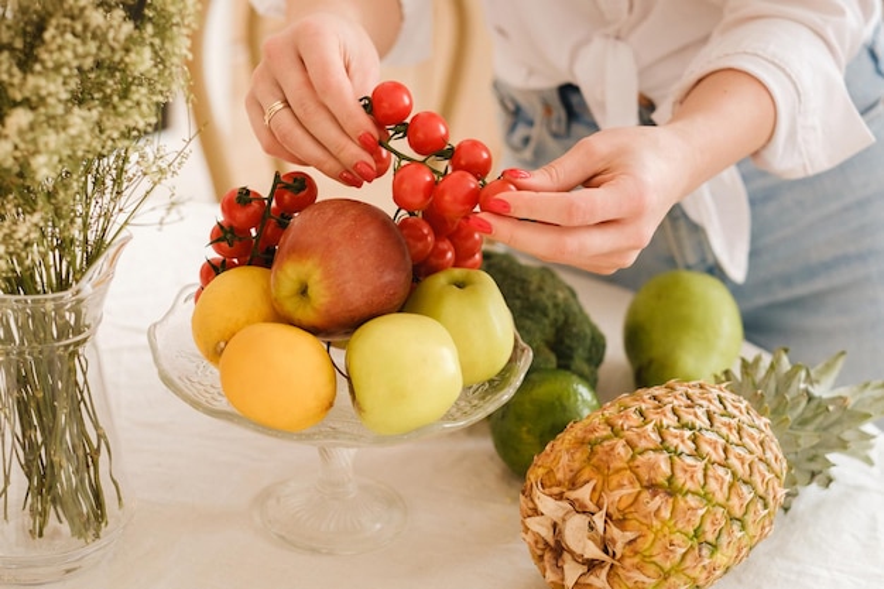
1. distance from camera to the red apple at x=339, y=267?
~90.4 cm.
2. What's the depth of point x=45, y=502 in this frame?
~89.8 cm.
3. The broccoli floret at x=548, y=317 vs the yellow apple at x=401, y=372: is the first one nearer the camera? (yes/no)
No.
4. I need to know which is nearer the camera, point x=211, y=466 or point x=760, y=250.
Point x=211, y=466.
5. From this vantage point, how far off is point x=545, y=147?
~139.5 cm.
6. Measure how far the red apple at x=339, y=267 and the broccoli floret at x=548, y=317 are from each other.
~26.0 cm.
7. need distance point x=545, y=147 to the yellow apple at x=401, y=372
~56.5 cm.
